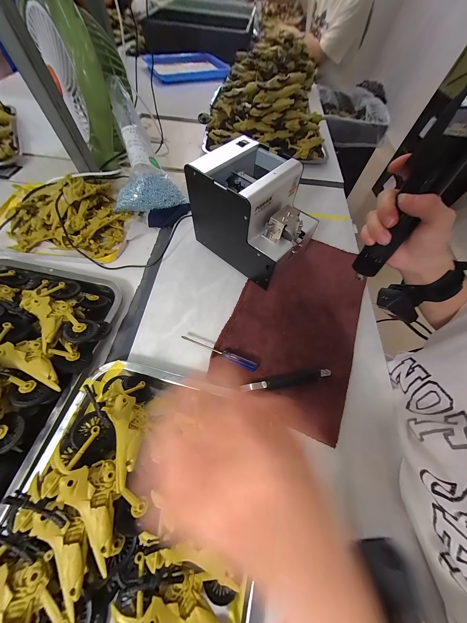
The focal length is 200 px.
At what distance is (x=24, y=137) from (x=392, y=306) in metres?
0.995

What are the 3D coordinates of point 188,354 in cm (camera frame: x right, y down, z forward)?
(-7.0, 6.7, 30.3)

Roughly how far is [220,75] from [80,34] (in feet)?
2.403

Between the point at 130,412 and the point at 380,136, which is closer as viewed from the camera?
the point at 130,412

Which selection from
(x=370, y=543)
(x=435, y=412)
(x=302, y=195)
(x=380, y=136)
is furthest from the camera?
(x=380, y=136)

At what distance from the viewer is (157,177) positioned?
388 millimetres

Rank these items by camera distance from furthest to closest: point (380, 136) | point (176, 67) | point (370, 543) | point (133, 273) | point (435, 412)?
point (380, 136) > point (176, 67) > point (133, 273) > point (435, 412) > point (370, 543)

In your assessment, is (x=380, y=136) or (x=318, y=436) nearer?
(x=318, y=436)

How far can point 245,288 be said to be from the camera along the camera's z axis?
1.157ft

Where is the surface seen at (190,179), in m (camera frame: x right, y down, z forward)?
(-0.064, -0.194, 0.289)

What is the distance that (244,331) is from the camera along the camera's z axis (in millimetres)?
312

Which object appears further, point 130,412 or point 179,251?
point 179,251

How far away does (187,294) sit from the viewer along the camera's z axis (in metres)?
0.350

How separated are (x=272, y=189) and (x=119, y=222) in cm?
31.0

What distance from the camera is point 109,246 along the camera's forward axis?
0.364 m

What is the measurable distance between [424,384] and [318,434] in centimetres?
13.9

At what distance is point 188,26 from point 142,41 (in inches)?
8.91

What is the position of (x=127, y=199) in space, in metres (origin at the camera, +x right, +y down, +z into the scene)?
(-0.206, -0.219, 0.382)

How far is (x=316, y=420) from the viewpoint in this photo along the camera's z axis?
264mm

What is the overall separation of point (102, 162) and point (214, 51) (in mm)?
961

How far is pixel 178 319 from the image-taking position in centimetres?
32.5

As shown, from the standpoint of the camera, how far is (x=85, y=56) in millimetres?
331

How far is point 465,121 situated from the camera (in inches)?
6.51
